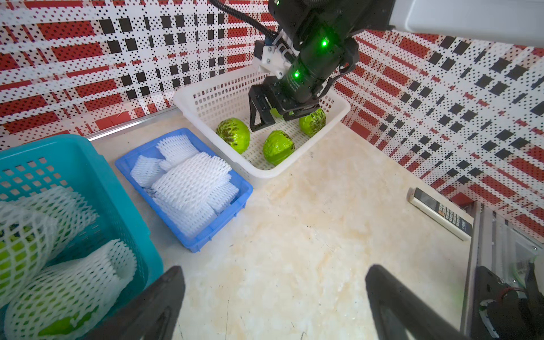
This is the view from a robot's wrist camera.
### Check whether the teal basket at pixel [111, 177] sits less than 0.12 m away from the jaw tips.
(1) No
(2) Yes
1

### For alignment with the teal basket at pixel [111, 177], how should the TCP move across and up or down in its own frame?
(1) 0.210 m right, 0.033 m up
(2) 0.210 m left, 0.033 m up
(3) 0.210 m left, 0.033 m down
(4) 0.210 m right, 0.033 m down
3

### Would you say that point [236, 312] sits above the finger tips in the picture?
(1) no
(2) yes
1

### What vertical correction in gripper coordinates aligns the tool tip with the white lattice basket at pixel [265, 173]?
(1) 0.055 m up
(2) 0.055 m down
2

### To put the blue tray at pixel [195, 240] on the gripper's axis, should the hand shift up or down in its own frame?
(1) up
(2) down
2

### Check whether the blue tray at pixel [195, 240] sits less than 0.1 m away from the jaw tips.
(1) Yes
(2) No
2

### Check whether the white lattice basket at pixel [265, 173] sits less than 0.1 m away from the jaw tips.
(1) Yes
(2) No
2

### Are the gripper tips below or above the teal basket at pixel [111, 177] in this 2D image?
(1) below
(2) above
1

